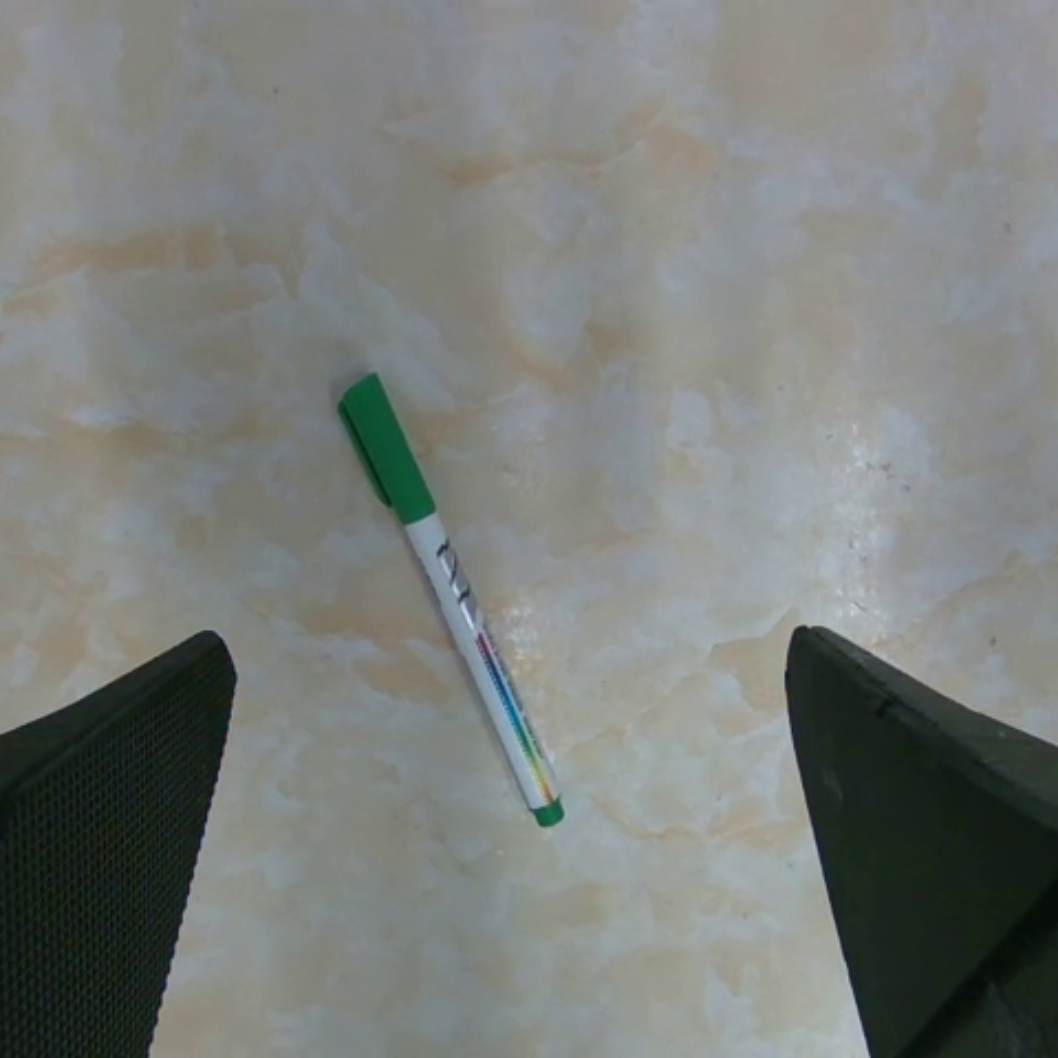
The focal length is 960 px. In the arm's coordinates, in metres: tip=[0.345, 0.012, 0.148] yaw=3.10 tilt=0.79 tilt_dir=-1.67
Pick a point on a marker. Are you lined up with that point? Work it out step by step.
Marker: pixel (366, 413)
Going straight down, the gripper lands at: (482, 557)
Offset right in the image ≈ -0.033 m
Offset up in the image ≈ 0.042 m
Image right, in the arm's axes = (cos(yaw), sin(yaw)) = (cos(3.10), sin(3.10)) = (-0.999, 0.042)
Image up, in the arm's axes = (-sin(yaw), cos(yaw)) = (-0.042, -0.999)
Move = offset right · image right + offset up · image up = -0.033 · (-0.999, 0.042) + 0.042 · (-0.042, -0.999) = (0.031, -0.043) m
New position = tip + move = (0.345, 0.012) + (0.031, -0.043) = (0.376, -0.031) m
Distance to move = √(0.031² + (-0.043)²) = 0.053 m
Lined up (within 0.02 m)? 0.053 ≥ 0.02, so no
